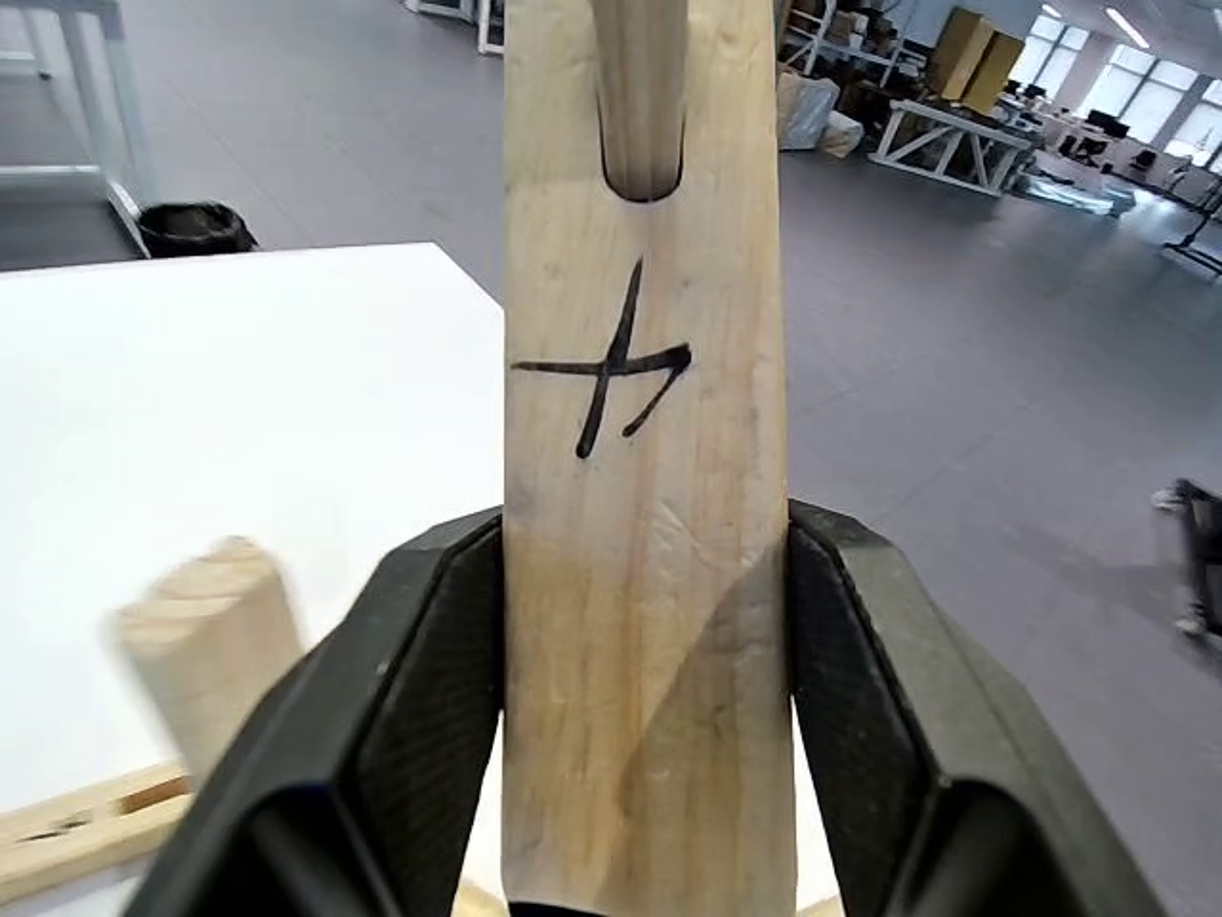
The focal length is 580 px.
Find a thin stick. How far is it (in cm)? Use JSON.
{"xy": [646, 125], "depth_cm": 7.6}
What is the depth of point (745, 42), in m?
0.08
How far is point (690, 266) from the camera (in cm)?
8.3
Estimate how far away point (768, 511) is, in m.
0.08
